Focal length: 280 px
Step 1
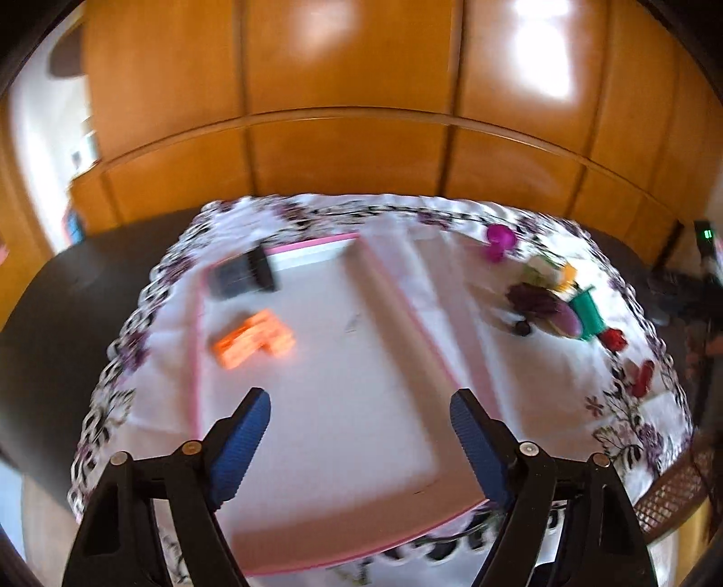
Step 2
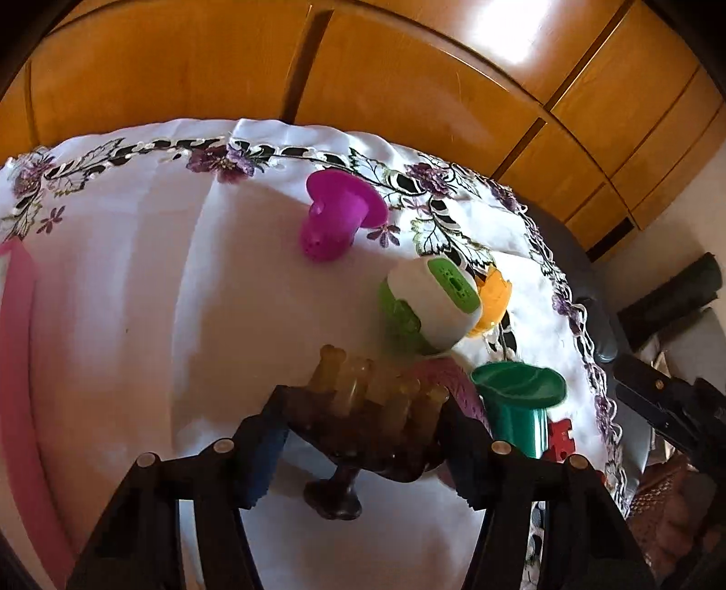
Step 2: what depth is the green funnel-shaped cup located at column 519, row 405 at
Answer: 105 mm or so.
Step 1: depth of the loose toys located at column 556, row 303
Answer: Estimated at 247 mm.
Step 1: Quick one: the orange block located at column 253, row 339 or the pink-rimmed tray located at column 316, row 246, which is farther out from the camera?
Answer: The pink-rimmed tray is deeper.
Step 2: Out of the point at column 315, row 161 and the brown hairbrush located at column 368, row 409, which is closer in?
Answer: The nearer one is the brown hairbrush located at column 368, row 409.
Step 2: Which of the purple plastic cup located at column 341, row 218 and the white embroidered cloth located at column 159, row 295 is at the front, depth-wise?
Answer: The closer one is the white embroidered cloth.
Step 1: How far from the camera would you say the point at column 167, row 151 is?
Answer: I'd estimate 386 mm.
